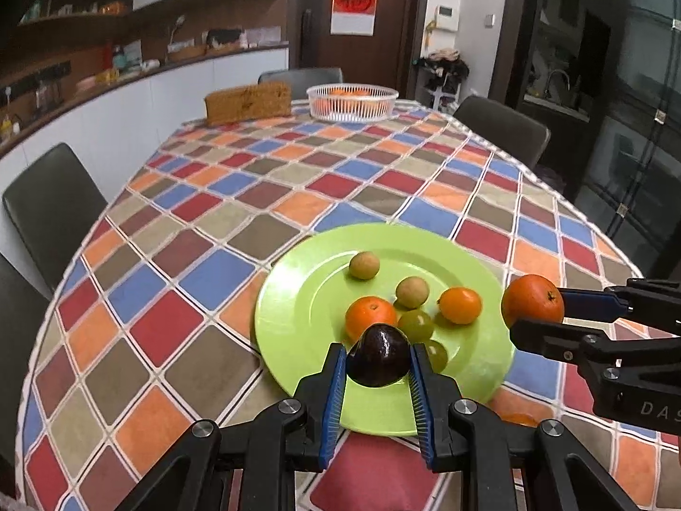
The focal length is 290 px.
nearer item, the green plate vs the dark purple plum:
the dark purple plum
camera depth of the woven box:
25.7 inches
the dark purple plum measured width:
1.0 inches
